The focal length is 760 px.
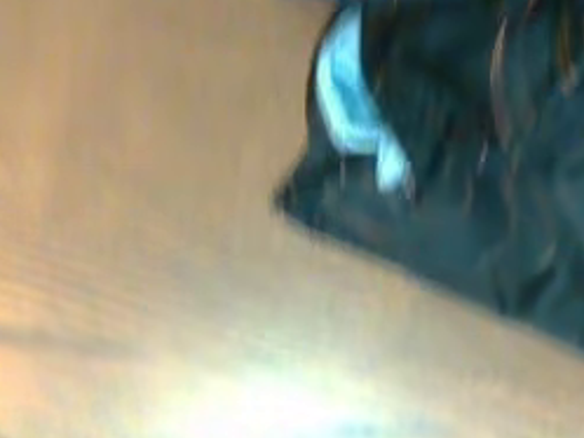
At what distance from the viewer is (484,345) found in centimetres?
34.1

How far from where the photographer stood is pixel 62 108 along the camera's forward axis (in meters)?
0.378

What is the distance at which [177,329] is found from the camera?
36.1 centimetres

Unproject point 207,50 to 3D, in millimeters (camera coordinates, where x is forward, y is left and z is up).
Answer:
(371, 41, 82)

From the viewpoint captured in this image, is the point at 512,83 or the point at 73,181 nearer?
the point at 512,83

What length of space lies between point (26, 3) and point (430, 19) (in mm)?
204

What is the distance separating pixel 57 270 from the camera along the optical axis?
0.372 m

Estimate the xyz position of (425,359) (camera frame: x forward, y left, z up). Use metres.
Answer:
(0.344, -0.061, -0.064)

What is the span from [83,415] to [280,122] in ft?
0.549

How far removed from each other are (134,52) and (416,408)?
0.710ft

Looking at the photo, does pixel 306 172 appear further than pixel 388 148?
Yes

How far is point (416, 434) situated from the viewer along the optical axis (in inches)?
13.46

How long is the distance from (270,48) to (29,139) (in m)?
0.128

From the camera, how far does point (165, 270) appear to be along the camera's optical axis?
0.364 meters

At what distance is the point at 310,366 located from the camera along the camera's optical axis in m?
0.351

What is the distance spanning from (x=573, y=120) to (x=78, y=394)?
0.853ft

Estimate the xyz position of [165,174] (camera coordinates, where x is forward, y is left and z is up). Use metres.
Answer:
(0.368, 0.061, 0.022)

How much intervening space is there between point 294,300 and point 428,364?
67mm

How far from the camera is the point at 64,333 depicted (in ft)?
1.209

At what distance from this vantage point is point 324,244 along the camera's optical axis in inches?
13.97

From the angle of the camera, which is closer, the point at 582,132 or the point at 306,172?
the point at 582,132
